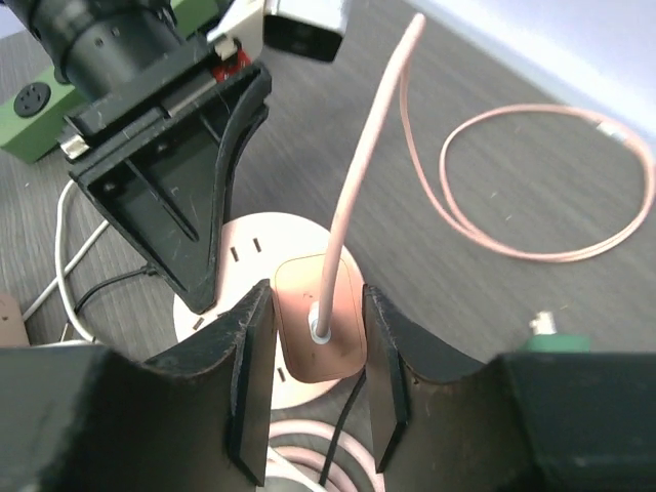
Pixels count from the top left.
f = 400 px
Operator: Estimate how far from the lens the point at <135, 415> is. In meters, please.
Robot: Depth: 0.045 m.
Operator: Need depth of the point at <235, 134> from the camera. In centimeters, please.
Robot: It's about 18.8 cm away.
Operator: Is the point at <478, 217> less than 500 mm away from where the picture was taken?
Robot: yep
